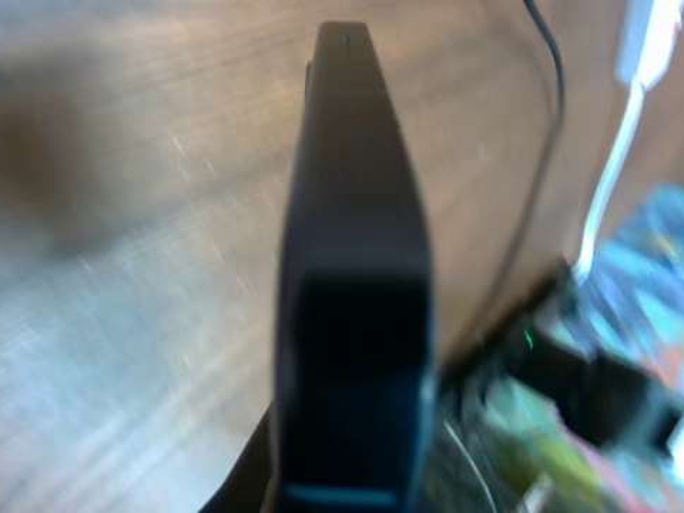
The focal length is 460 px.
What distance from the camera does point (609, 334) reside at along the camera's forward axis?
1.113m

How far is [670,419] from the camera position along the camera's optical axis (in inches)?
16.46

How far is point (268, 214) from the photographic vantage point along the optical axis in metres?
0.231

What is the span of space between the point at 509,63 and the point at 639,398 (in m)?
0.301

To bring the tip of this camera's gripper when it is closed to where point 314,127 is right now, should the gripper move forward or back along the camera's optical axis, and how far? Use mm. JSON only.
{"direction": "back", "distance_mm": 30}

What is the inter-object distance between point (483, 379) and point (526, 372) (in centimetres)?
4.5

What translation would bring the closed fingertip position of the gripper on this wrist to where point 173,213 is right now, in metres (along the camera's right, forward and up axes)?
(-0.064, 0.098, 0.052)

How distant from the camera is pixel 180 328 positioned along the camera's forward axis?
22.0 centimetres

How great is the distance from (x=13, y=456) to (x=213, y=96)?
173 millimetres

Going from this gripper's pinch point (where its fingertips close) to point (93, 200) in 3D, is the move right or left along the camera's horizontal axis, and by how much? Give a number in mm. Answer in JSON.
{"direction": "left", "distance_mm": 85}

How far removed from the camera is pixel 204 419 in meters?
0.257

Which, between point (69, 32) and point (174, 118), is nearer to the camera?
point (69, 32)

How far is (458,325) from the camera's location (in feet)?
1.490

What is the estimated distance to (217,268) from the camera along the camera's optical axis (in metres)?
0.221

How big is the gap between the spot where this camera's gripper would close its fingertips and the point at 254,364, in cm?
18.1

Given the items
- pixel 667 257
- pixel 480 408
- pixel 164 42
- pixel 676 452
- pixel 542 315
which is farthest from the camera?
pixel 667 257

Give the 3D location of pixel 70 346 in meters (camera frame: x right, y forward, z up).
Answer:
(-0.113, 0.183, -0.038)

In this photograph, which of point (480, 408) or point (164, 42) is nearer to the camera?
point (164, 42)

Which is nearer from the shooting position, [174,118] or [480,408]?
[174,118]

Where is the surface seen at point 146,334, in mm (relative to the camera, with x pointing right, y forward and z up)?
(-90, 206, -36)

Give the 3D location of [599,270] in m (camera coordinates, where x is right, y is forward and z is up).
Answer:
(0.560, 1.054, -0.030)

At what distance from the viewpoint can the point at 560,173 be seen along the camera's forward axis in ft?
1.578

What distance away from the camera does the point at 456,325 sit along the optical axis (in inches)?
17.87

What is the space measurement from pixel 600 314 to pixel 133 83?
1.167 metres

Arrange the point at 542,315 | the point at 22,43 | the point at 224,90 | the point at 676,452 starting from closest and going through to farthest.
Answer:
the point at 22,43
the point at 224,90
the point at 676,452
the point at 542,315

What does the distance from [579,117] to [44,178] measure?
1.515 ft

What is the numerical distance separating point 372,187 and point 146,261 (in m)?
0.164
